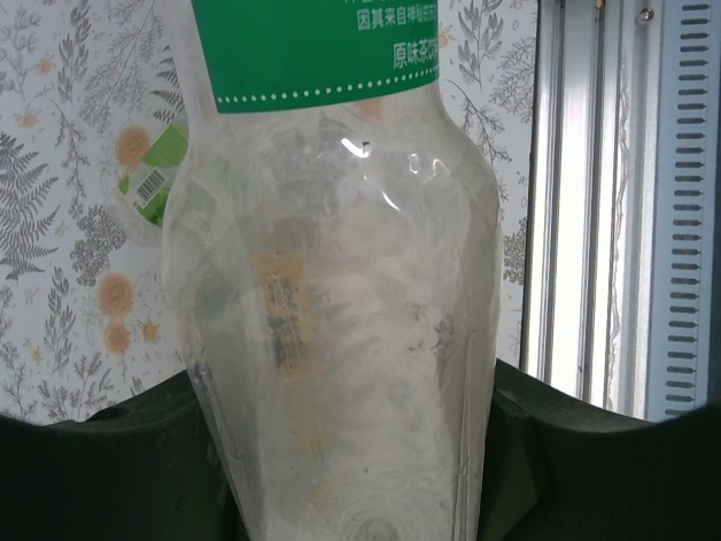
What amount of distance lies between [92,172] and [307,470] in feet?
1.554

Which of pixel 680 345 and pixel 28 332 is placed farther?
pixel 28 332

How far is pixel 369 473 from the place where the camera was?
73 mm

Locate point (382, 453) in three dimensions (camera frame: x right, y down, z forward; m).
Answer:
(0.004, 0.030, 0.072)

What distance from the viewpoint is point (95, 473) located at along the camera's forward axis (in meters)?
0.051

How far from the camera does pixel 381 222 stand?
6.3 centimetres

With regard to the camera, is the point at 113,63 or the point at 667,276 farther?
the point at 113,63

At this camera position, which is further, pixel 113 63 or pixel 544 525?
pixel 113 63

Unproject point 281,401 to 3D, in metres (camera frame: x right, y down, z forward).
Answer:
(-0.012, 0.020, 0.069)

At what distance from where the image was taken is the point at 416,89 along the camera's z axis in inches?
2.44

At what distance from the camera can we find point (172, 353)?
421 mm

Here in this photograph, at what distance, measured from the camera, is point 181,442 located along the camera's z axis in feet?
0.234

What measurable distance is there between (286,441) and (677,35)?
16.95 inches

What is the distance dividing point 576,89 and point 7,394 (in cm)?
61.4

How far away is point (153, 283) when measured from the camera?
0.428m

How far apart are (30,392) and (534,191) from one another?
0.523m

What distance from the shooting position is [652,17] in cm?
35.0
